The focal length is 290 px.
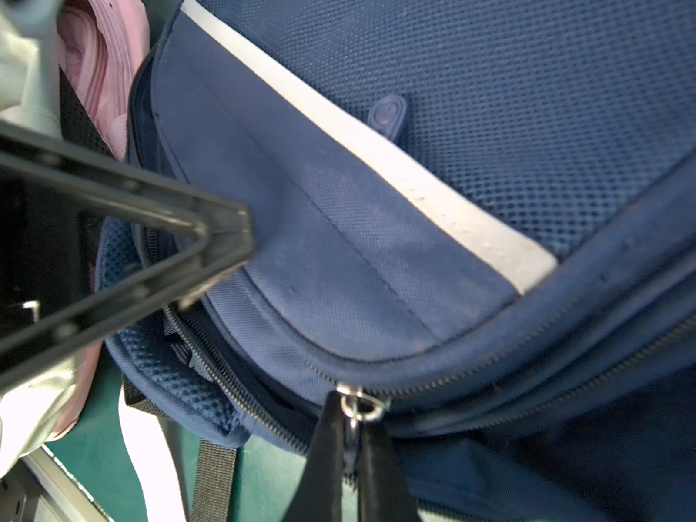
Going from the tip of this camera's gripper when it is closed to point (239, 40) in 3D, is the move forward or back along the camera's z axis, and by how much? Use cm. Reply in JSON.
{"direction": "forward", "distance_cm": 3.5}

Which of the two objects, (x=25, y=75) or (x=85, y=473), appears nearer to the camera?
(x=25, y=75)

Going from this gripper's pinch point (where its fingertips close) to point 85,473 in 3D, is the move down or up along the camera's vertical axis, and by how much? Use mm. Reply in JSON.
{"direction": "down", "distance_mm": 119}

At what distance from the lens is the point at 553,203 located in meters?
0.063

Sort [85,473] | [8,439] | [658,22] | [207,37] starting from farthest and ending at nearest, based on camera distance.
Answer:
[85,473] → [8,439] → [207,37] → [658,22]

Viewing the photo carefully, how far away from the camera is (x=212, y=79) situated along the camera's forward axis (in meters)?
0.137

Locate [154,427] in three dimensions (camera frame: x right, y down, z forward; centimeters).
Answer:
(-14.2, 11.4, 21.2)

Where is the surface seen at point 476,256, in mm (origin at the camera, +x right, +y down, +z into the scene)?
(29, -1, 68)

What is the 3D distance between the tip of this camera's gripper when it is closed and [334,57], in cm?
11.6

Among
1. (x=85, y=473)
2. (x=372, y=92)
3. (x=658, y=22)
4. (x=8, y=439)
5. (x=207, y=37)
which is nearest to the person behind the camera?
(x=658, y=22)

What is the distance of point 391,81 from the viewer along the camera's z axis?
0.288ft

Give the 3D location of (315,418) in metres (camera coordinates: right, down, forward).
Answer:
(-0.012, 0.051, 0.103)

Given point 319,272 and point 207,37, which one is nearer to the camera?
point 319,272

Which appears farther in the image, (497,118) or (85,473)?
(85,473)

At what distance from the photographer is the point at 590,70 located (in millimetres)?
66

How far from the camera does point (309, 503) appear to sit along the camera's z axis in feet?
0.201

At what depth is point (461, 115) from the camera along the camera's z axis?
7.7 centimetres

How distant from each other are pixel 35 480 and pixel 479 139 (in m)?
0.439

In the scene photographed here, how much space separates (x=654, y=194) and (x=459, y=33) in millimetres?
60

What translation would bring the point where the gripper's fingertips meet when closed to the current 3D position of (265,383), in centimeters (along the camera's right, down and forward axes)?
(-2.8, -0.5, 1.4)

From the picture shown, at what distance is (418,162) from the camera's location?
0.256 feet

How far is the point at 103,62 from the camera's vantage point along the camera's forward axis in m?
0.234

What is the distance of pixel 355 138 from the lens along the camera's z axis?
3.46 inches

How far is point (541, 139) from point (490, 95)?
0.058ft

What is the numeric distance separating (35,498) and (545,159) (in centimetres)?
44.7

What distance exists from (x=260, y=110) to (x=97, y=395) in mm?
277

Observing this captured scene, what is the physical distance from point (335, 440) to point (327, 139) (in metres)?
0.081
